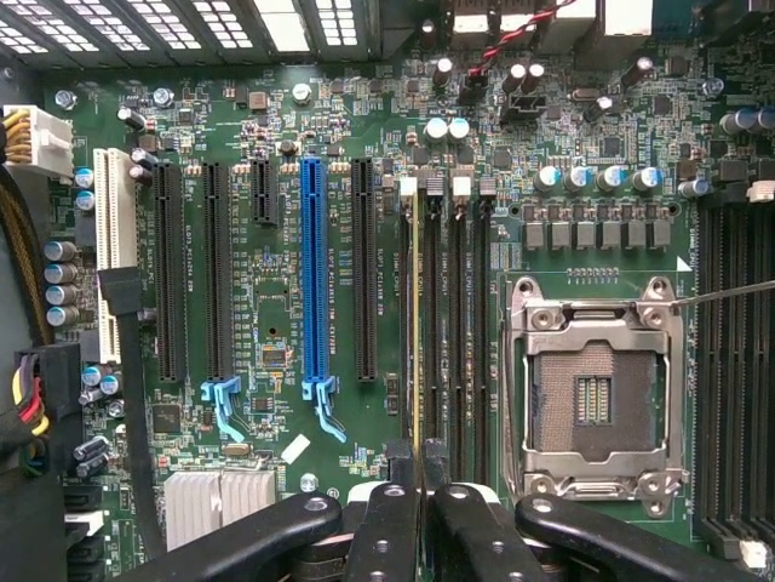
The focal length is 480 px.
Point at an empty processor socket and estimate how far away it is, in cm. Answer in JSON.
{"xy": [593, 400], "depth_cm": 19.9}
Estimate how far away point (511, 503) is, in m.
0.199
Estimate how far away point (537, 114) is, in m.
0.190
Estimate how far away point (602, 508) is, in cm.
20.2
